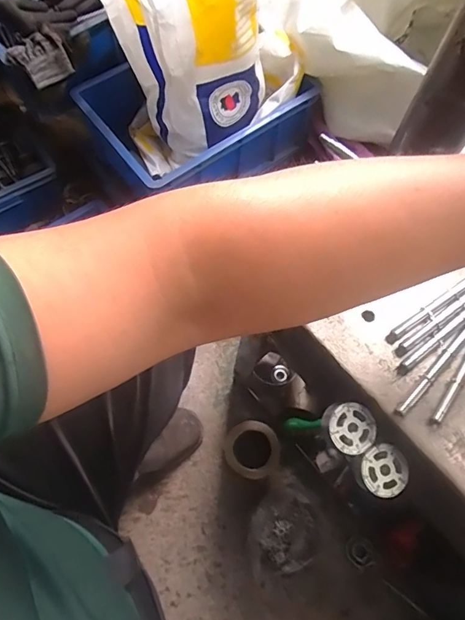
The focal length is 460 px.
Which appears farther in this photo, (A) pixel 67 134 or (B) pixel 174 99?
(A) pixel 67 134

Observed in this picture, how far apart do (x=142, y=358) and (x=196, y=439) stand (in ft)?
2.077

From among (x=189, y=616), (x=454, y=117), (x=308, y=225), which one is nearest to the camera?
(x=308, y=225)

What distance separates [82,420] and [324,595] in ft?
1.902

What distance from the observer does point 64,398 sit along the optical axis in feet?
0.750

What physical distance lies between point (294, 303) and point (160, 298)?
7.4 centimetres

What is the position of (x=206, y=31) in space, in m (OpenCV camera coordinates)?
(-0.041, -0.424, 0.680)

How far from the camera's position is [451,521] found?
750 millimetres

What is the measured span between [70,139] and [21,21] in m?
0.225

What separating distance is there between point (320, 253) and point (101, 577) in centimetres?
30.7

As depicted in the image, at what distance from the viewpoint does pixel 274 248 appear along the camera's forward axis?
0.755 ft

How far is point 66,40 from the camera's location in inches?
28.80

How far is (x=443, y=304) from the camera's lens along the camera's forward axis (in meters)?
0.508

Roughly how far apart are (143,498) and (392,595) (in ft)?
1.423

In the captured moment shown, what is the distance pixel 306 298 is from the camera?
0.819 feet

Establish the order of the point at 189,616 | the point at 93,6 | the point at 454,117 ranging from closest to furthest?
the point at 454,117 < the point at 189,616 < the point at 93,6

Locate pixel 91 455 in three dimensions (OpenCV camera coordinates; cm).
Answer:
(-14.3, 14.6, 45.8)

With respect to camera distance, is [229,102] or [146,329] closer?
[146,329]

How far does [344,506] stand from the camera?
817 mm

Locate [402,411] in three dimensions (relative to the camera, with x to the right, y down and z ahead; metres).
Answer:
(0.164, 0.099, 0.461)

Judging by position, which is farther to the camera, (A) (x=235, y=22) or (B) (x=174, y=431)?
(B) (x=174, y=431)

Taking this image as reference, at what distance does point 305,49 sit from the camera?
0.800 meters

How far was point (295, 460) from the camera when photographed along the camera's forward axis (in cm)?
85.3
